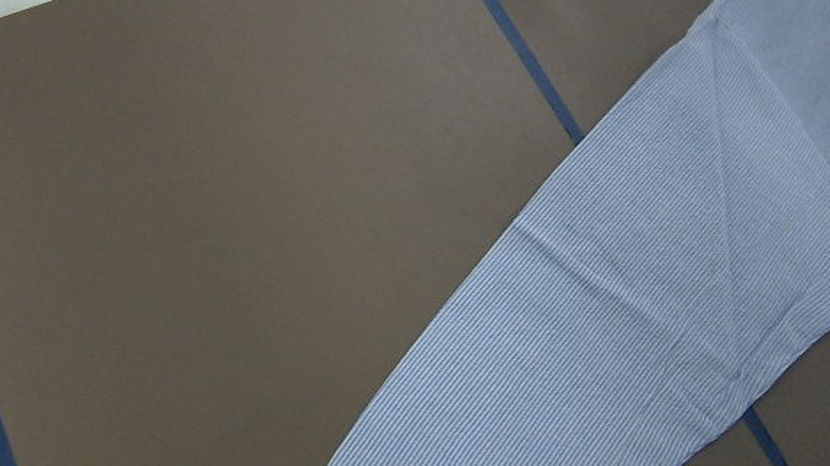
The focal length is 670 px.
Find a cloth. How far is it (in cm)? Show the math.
Pixel: (654, 288)
Edge pixels: (495, 246), (707, 443)
Apparent size = √((707 − 495)² + (443 − 246)²) = 289 px
Actual size ≈ 17.3 cm
Distance = focal length × actual size / apparent size = 670 × 17.3 / 289 = 40.1 cm
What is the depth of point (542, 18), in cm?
48.5
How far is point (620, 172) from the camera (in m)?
0.453
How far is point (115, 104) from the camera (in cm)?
43.7
